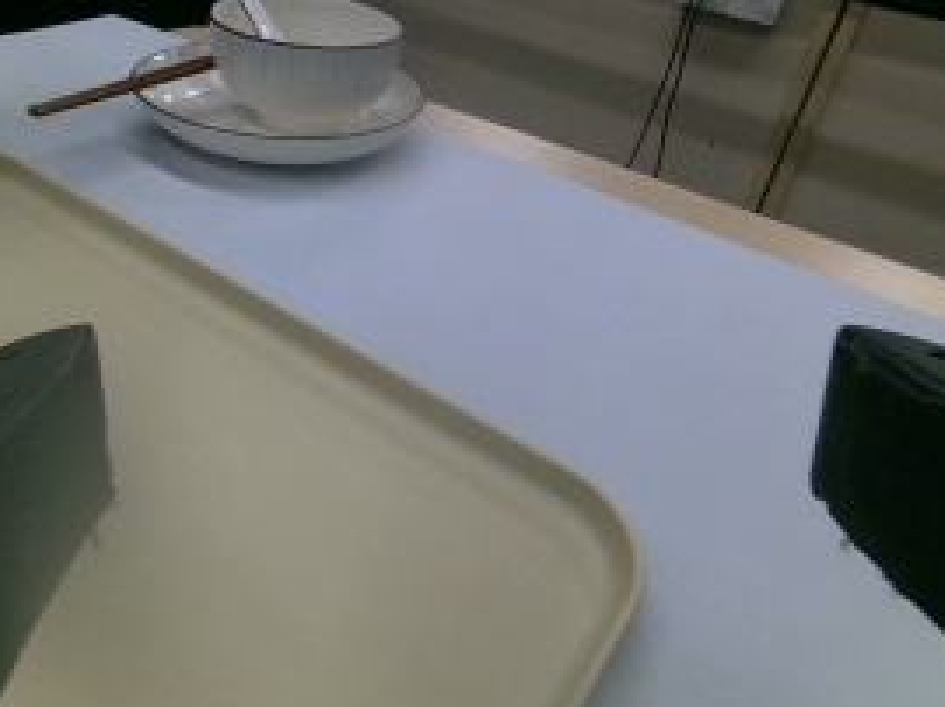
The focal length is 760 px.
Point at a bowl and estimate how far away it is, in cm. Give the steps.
Pixel: (313, 78)
Opposite edges: (218, 64), (397, 64)
Span in pixels = 397 − 218 = 179 px
Actual span ≈ 10.1 cm
Depth = focal length × actual span / span in pixels = 760 × 10.1 / 179 = 42.9 cm
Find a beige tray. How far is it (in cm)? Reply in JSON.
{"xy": [351, 565], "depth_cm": 22.2}
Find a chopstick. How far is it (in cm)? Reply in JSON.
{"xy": [61, 103], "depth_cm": 44.2}
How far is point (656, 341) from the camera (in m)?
0.335
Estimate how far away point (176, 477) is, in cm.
24.2
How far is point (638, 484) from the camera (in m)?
0.263
